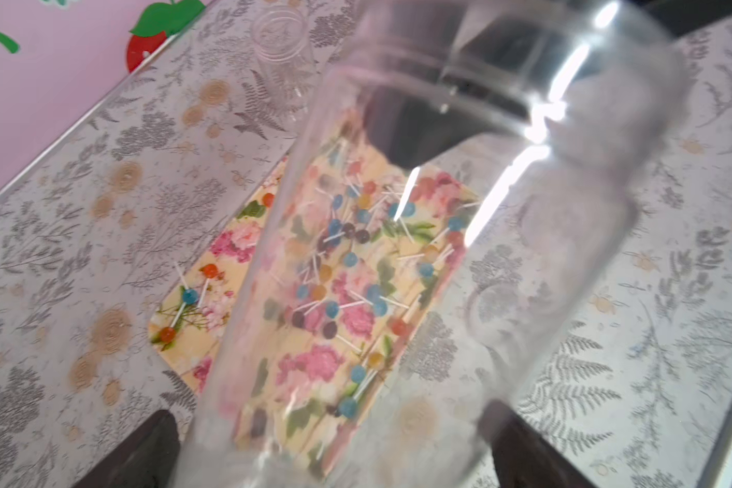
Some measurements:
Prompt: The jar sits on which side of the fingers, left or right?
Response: The answer is right.

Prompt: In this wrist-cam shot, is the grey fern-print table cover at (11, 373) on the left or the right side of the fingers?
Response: Left, as far as I can tell.

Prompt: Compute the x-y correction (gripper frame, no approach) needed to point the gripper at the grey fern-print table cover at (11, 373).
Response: The gripper should go 33.1 centimetres left and 19.4 centimetres down.

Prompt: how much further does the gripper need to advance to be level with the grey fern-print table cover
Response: Approx. 18.8 centimetres.

